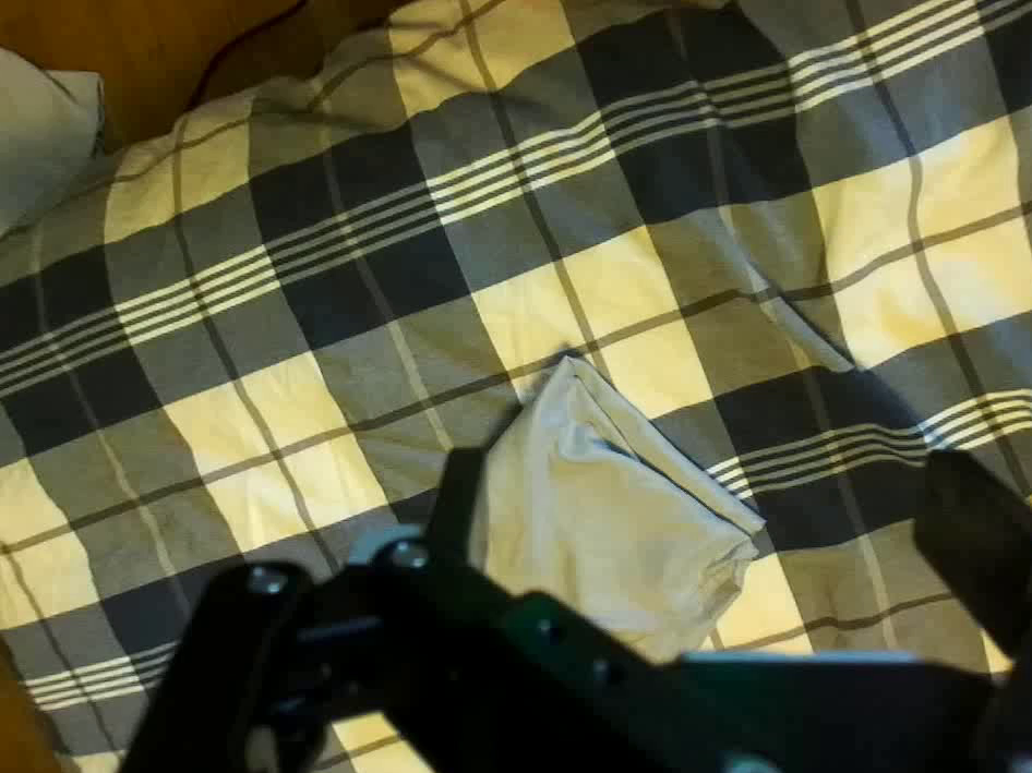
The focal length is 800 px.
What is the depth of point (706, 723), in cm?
7.4
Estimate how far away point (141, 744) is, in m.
0.081
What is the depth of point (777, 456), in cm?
68.2
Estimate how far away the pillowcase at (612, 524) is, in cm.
71.9
